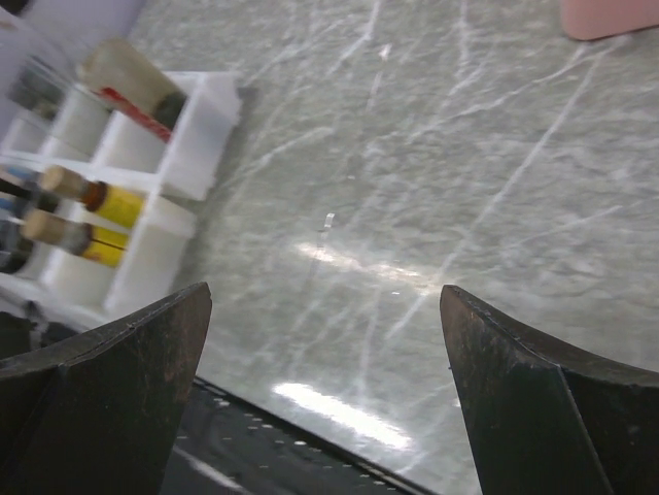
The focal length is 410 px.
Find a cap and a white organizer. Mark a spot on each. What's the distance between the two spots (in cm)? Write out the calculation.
Cap: pixel (60, 180), depth ≈ 38.8 cm
White organizer: pixel (183, 159), depth ≈ 46.5 cm
Difference in the image plane ≈ 9.9 cm
Depth difference = 46.5 - 38.8 = 7.7 cm
Distance = √(difference in the image plane² + depth difference²) = √(9.9² + 7.7²) = 12.5 cm
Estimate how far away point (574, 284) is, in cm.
32.6
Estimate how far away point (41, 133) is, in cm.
62.8
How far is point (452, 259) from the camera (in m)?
0.370
